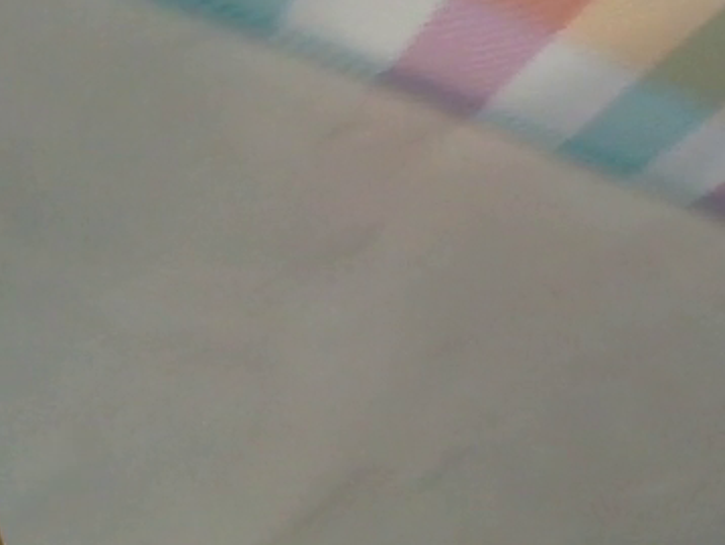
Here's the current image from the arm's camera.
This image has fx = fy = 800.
**Question:** Tell me which of point (705,146) and point (187,17) is more distant from the lens.
A) point (705,146)
B) point (187,17)
**Answer:** A) point (705,146)

**Question:** So how far away from us is point (618,290) in this picture?
A) 11.2 in
B) 22.8 in
C) 16.0 in
**Answer:** B) 22.8 in

**Question:** ok so point (199,71) and point (695,108), which one is further away from the camera in this shot
A) point (695,108)
B) point (199,71)
**Answer:** A) point (695,108)

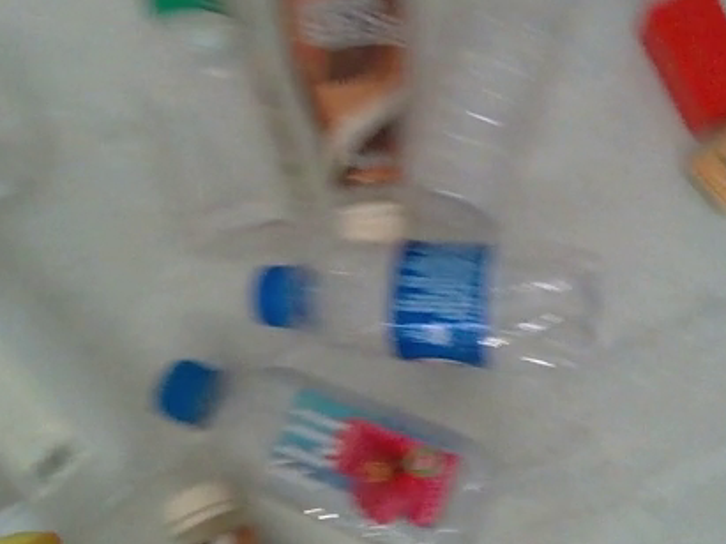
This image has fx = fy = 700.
**Question:** So how far away from us is point (212,156) in this picture?
A) 19.7 in
B) 13.6 in
**Answer:** B) 13.6 in

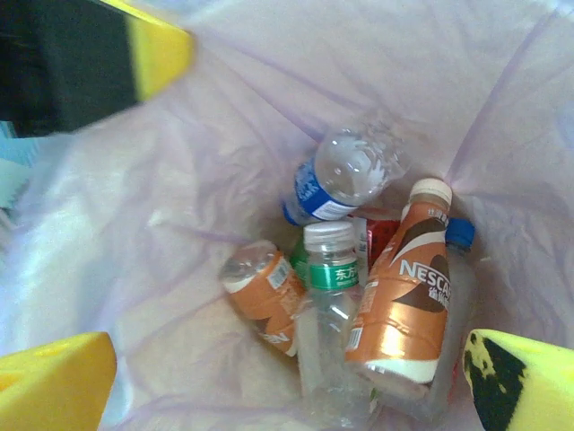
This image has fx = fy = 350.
**Question:** So how far away from us is point (126,241) in this picture?
A) 8.1 in
B) 5.3 in
C) 2.3 in
D) 3.5 in
**Answer:** A) 8.1 in

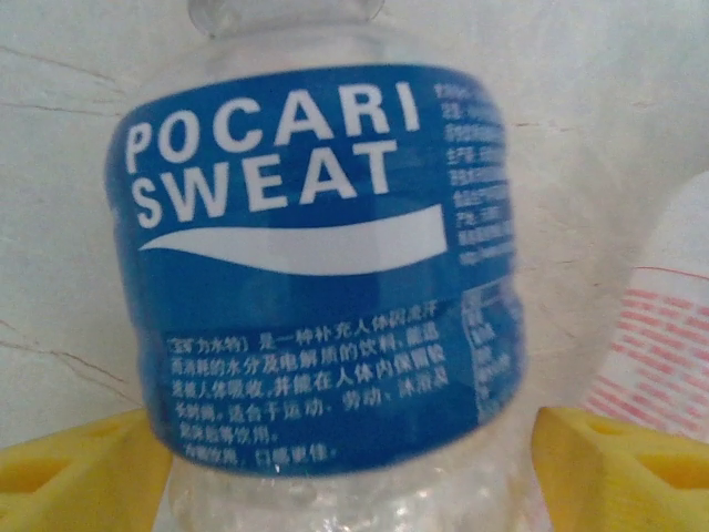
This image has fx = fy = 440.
**Question:** So how far away from us is point (115,316) in this picture?
A) 2.0 in
B) 3.8 in
**Answer:** B) 3.8 in

